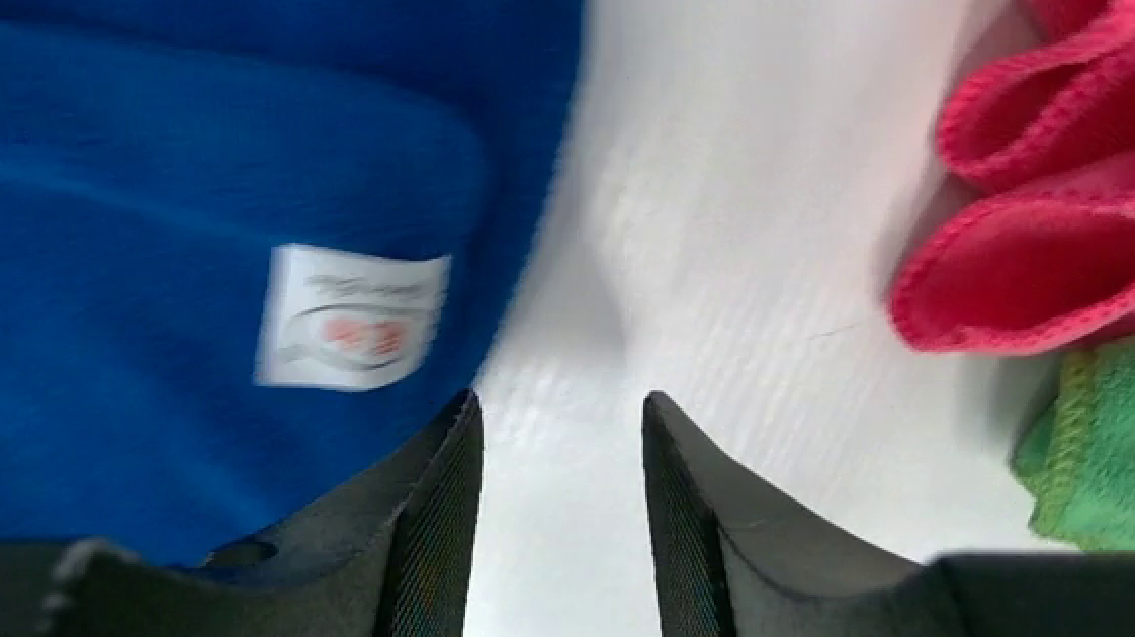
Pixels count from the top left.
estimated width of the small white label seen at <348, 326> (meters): 0.03
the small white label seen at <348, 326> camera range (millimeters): 143
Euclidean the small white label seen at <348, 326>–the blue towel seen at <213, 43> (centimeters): 5
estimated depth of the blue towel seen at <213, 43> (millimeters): 130
